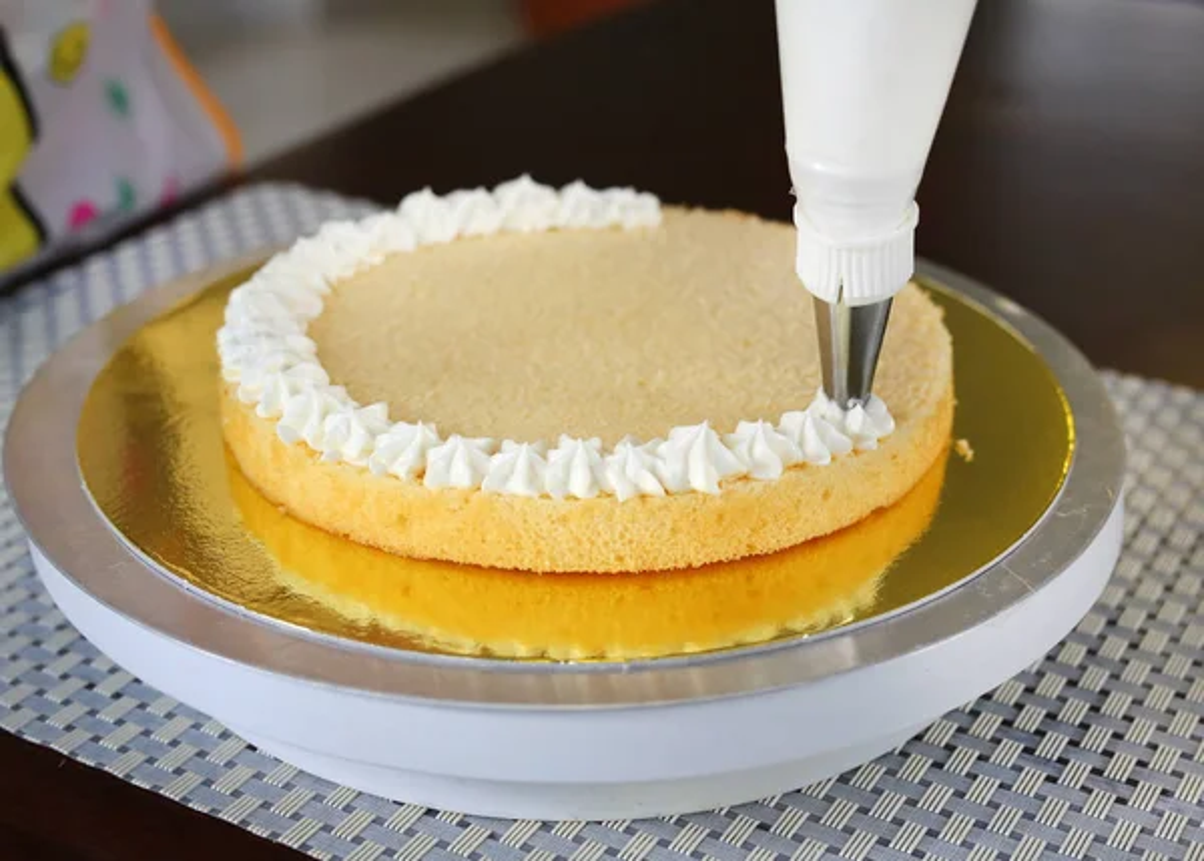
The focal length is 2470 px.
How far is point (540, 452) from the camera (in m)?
0.660
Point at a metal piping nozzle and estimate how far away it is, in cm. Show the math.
Position in the image: (849, 348)
Endpoints: (845, 408), (855, 306)
Apparent span = √((855 − 845)² + (408 − 306)²) = 102 px
Physical span ≈ 2.7 cm
Distance from the camera = focal length × physical span ÷ apparent span = 2470 × 2.7 ÷ 102 = 65.4 cm
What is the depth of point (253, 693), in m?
0.612
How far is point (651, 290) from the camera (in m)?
0.768
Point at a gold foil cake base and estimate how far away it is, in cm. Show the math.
Position in the image: (560, 611)
Endpoints: (95, 498), (1034, 522)
Apparent span = √((1034 − 95)² + (522 − 498)²) = 939 px
Physical span ≈ 25.2 cm
Distance from the camera = focal length × physical span ÷ apparent span = 2470 × 25.2 ÷ 939 = 66.3 cm
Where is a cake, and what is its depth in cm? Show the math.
Position in the image: (562, 388)
Endpoints: (225, 364), (948, 412)
Apparent span = √((948 − 225)² + (412 − 364)²) = 725 px
Physical span ≈ 20.6 cm
Distance from the camera = focal length × physical span ÷ apparent span = 2470 × 20.6 ÷ 725 = 70.2 cm
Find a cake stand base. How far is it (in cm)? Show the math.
Position in the image: (603, 741)
Endpoints: (97, 645), (1084, 613)
Apparent span = √((1084 − 97)² + (645 − 613)²) = 988 px
Physical span ≈ 24.3 cm
Distance from the camera = focal length × physical span ÷ apparent span = 2470 × 24.3 ÷ 988 = 60.8 cm
